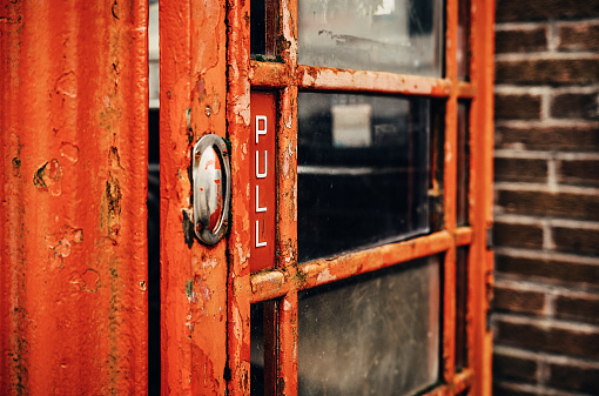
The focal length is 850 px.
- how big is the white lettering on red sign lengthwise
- 0.18 meters
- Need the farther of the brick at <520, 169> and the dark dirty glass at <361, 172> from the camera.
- the brick
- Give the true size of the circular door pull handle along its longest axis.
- 0.13 meters
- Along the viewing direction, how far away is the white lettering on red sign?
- 1.15 meters
